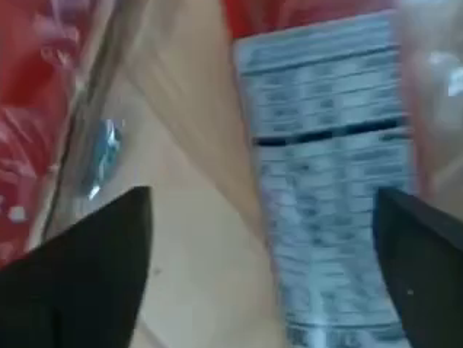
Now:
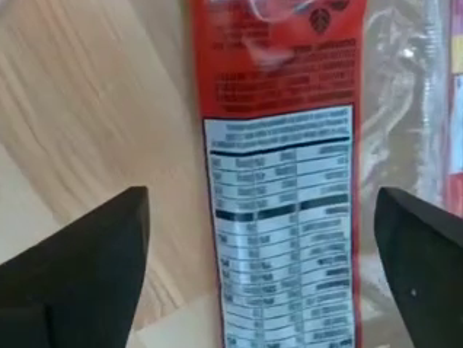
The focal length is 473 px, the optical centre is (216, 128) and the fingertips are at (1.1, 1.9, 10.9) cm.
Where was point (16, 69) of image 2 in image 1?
[186, 79]
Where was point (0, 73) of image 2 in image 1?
[174, 84]
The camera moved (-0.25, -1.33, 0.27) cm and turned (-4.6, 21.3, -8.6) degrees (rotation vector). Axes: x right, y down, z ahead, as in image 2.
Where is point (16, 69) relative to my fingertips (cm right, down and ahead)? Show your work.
Same point in image 1: (186, 79)
Lens distortion: small
With the camera's turn undone = (186, 79) rotated by (4.6, -21.3, 8.6) degrees = (7, 14)
Shift in y = 14 - 69 = -55 px
Pixels from centre = 14 - 128 = -114 px
Depth = (focal length · move down - pixels from centre · move ahead) / shift = (473 · (-1.33) - (-114) · 0.27) / (-55) = (-629.09 - (-30.78)) / (-55) = -598.31 / (-55) = 10.9 cm
Right of the camera = (x - centre x) · depth / focal length = (16 - 216) · 10.9 / 473 = -4.6 cm
Down from the camera = (y - centre y) · depth / focal length = (69 - 128) · 10.9 / 473 = -1.4 cm
Offset = (right, down, depth) - fingertips = (-4.6, -1.4, 10.9) - (1.1, 1.9, 10.9) = (-5.7, -3.3, 0.0) cm
Between the fingers? no
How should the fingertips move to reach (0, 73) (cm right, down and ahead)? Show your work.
Same point in image 1: (174, 84)
Lens distortion: small
With the camera's turn undone = (174, 84) rotated by (4.6, -21.3, 8.6) degrees = (-8, 17)
Shift in y = 17 - 73 = -56 px
Pixels from centre = 17 - 128 = -111 px
Depth = (focal length · move down - pixels from centre · move ahead) / shift = (473 · (-1.33) - (-111) · 0.27) / (-56) = (-629.09 - (-29.97)) / (-56) = -599.12 / (-56) = 10.7 cm
Right of the camera = (x - centre x) · depth / focal length = (0 - 216) · 10.7 / 473 = -4.9 cm
Down from the camera = (y - centre y) · depth / focal length = (73 - 128) · 10.7 / 473 = -1.2 cm
Offset = (right, down, depth) - fingertips = (-4.9, -1.2, 10.7) - (1.1, 1.9, 10.9) = (-6.0, -3.1, -0.2) cm
Between the fingers? no
